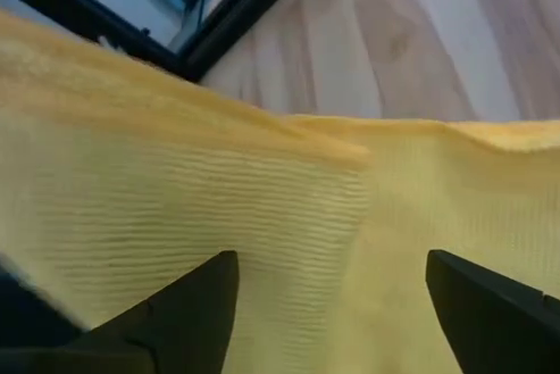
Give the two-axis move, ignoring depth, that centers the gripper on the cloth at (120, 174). Left: 6.0 cm, up: 2.9 cm.
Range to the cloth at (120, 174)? 9.8 cm.
